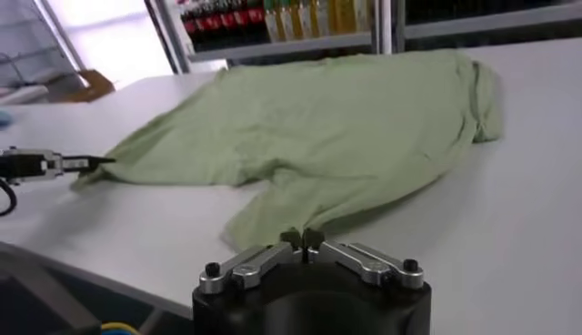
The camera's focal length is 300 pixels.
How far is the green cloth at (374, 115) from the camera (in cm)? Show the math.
Actual size ≈ 49.7 cm
Edges: (163, 184), (493, 77)
Size in the image = √((493 − 163)² + (184 − 77)²) = 347 px
Depth = focal length × actual size ÷ size in the image = 300 × 49.7 ÷ 347 = 43.0 cm
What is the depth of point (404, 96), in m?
0.458
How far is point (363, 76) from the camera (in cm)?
55.4
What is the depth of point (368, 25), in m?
1.072
